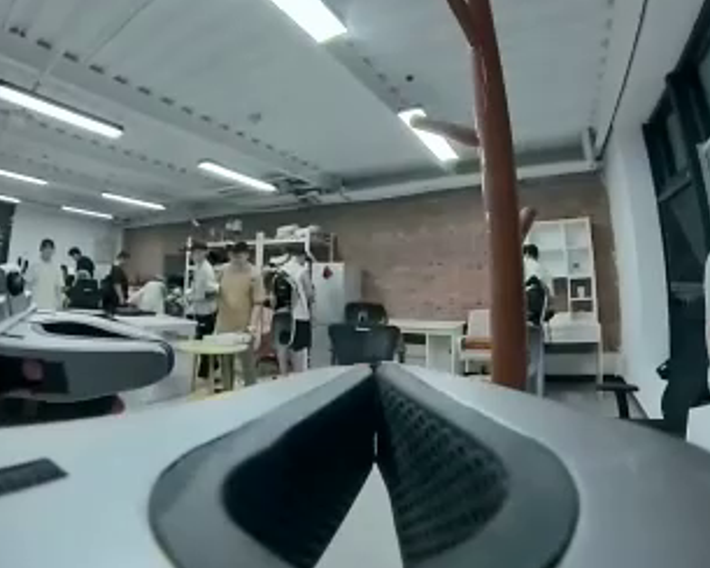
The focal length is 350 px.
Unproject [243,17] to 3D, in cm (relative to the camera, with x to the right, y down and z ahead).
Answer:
(-77.8, -170.0, 182.7)

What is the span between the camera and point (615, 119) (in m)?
2.536

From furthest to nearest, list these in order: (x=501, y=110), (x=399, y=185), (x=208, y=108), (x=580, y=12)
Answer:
(x=399, y=185)
(x=208, y=108)
(x=580, y=12)
(x=501, y=110)

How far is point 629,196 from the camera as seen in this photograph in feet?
8.617

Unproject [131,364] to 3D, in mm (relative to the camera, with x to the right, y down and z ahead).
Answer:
(-133, 53, 199)

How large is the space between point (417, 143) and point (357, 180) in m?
1.343

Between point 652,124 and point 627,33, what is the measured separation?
4.441 ft

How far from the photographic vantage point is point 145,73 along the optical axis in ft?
7.994

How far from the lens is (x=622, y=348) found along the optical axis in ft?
11.619

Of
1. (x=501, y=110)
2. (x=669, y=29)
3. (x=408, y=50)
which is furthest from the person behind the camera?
(x=408, y=50)

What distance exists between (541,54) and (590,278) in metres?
2.645

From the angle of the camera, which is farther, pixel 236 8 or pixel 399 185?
pixel 399 185

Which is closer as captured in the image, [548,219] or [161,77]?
[161,77]

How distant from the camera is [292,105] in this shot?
123.00 inches

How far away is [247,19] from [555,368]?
4632 millimetres

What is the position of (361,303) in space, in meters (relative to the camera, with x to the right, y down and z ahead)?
(0.052, 0.151, 2.682)

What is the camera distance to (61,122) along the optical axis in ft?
10.624

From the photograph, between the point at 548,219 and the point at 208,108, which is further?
the point at 548,219

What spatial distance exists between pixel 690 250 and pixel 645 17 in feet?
6.480

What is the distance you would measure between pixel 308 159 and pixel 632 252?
409.4 centimetres

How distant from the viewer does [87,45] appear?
1971 mm

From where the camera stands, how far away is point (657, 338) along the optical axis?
257.3 cm

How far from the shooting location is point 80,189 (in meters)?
4.527
